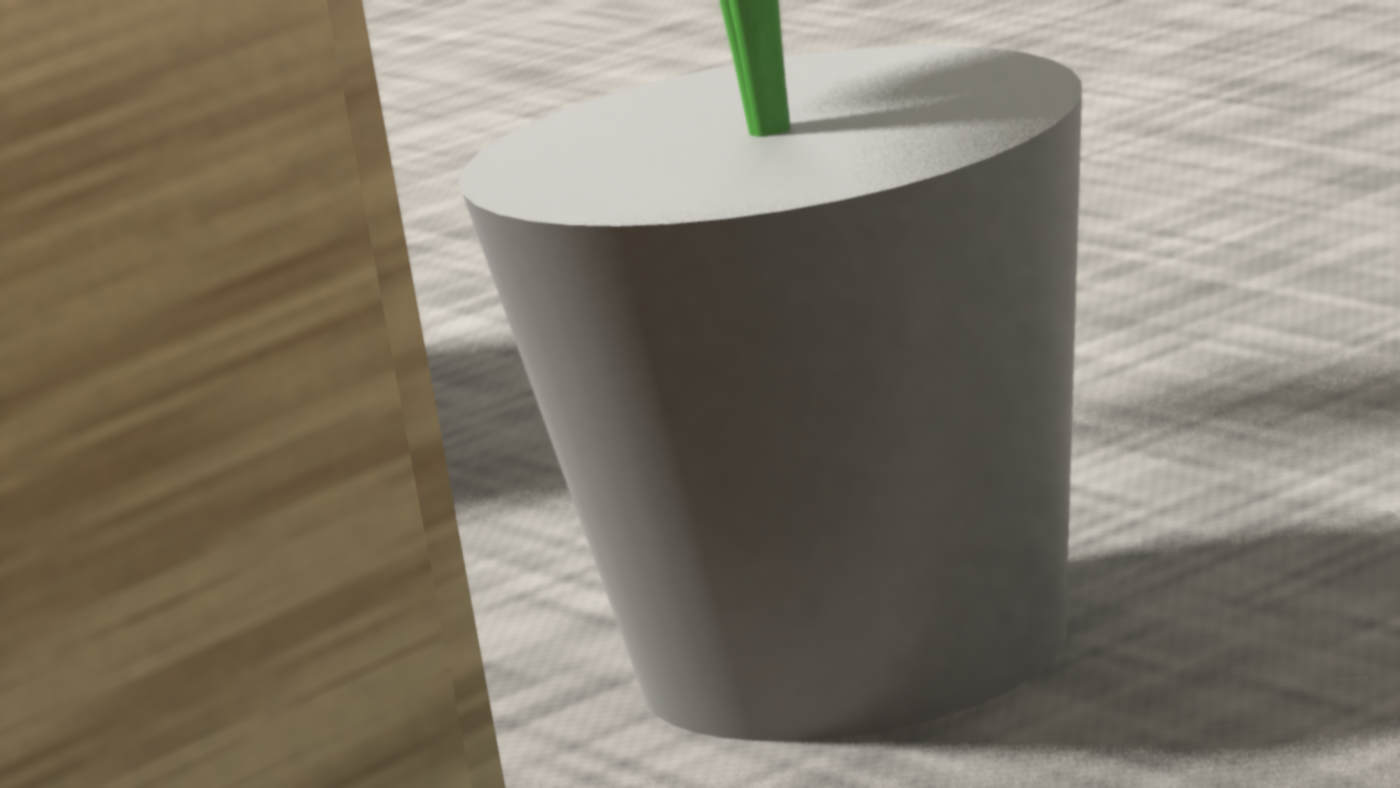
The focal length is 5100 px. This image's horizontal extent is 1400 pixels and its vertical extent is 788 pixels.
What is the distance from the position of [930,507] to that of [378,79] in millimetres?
430

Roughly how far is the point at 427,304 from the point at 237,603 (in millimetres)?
435

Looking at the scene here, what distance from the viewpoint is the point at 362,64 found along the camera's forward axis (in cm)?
44.9

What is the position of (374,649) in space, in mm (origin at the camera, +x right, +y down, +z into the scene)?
(-29, 23, 452)

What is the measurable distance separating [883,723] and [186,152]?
23.2 cm

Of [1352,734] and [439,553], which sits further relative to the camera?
[1352,734]

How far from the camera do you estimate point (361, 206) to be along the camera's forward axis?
44.6cm

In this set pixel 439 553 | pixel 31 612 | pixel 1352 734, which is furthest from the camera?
pixel 1352 734

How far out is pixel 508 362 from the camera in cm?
83.2

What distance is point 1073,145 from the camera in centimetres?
64.0

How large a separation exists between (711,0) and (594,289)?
44.8 cm

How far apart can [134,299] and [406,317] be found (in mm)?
34

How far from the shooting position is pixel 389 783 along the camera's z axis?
0.46m

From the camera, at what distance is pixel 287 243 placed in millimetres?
441

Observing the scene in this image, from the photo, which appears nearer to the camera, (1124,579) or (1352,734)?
(1352,734)

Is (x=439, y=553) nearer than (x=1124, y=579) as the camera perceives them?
Yes

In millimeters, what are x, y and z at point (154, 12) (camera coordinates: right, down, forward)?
(-46, -32, 428)

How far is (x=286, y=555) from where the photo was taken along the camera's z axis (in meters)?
0.44

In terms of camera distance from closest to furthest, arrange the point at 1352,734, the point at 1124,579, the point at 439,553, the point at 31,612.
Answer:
the point at 31,612 → the point at 439,553 → the point at 1352,734 → the point at 1124,579

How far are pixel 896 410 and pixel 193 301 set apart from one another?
8.05 inches

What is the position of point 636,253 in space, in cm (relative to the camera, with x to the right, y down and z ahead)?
(-0.8, -1.7, 61.9)

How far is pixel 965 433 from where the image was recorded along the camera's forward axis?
0.63m

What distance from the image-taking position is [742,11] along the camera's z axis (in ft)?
2.11
